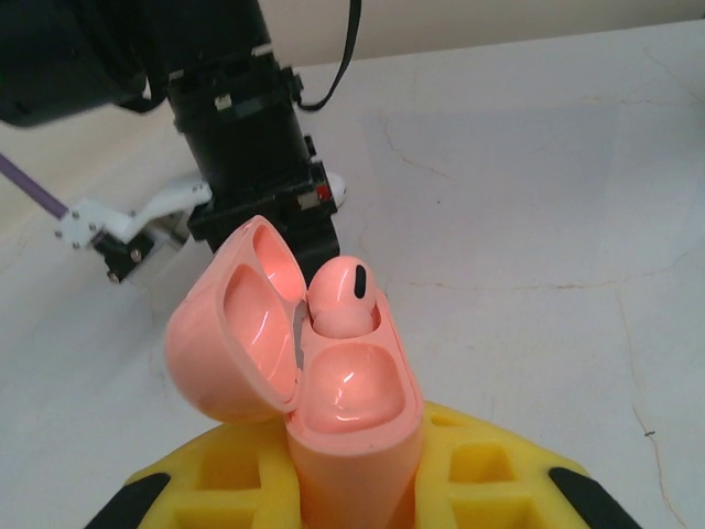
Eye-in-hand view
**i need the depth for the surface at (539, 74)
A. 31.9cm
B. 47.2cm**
B

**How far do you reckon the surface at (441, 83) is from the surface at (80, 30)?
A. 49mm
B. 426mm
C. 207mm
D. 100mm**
B

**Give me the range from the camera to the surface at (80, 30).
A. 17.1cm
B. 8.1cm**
A

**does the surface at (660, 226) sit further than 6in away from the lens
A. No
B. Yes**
B

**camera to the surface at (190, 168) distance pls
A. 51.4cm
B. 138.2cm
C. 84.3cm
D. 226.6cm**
A

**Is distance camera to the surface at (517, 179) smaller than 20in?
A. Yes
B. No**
A

